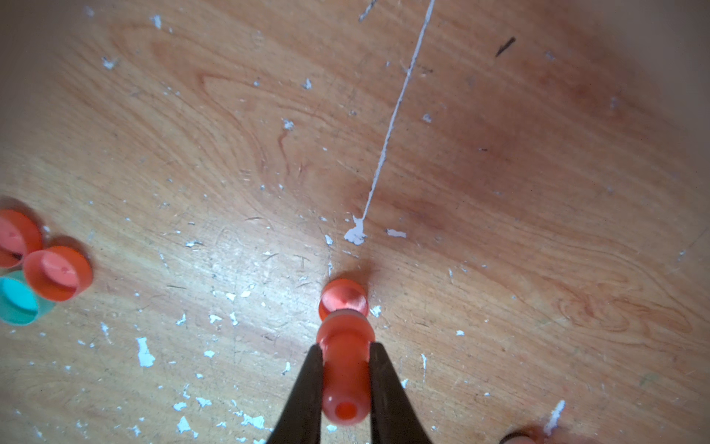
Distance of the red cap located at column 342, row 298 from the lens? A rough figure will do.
Around 13 centimetres

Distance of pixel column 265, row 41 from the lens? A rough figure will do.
Around 11 centimetres

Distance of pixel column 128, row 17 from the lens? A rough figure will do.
Around 10 centimetres

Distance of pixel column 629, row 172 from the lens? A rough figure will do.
Around 12 centimetres

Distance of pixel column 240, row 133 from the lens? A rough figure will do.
Around 11 centimetres

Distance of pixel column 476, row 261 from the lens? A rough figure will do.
Around 13 centimetres

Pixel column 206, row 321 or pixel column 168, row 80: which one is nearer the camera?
Pixel column 168, row 80

